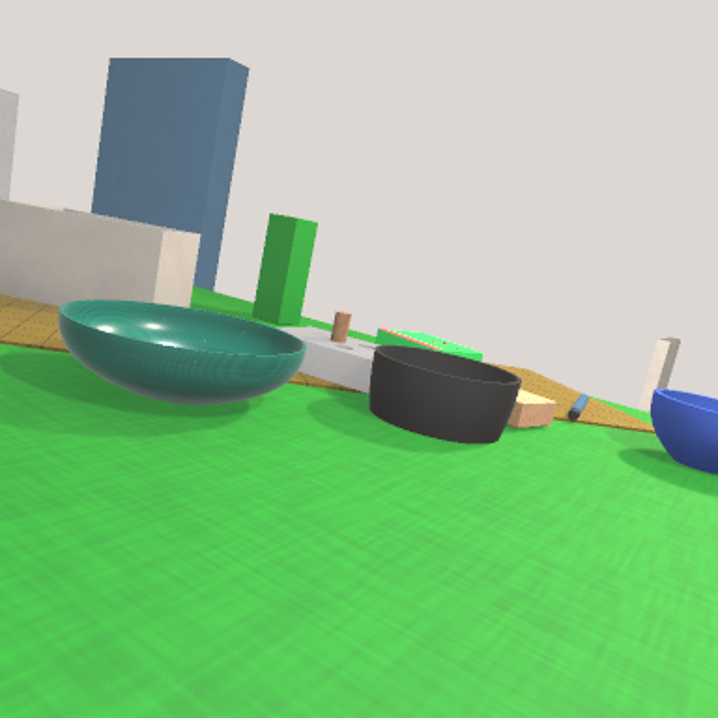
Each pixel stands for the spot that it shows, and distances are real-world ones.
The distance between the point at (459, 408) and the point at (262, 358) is 13.1 centimeters.
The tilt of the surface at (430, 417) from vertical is 9°.
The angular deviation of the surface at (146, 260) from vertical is 0°.
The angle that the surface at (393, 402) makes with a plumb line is 8°.
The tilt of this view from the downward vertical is 80°.
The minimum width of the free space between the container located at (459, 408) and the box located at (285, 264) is 29.2 centimeters.
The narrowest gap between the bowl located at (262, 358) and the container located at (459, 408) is 5.2 centimeters.
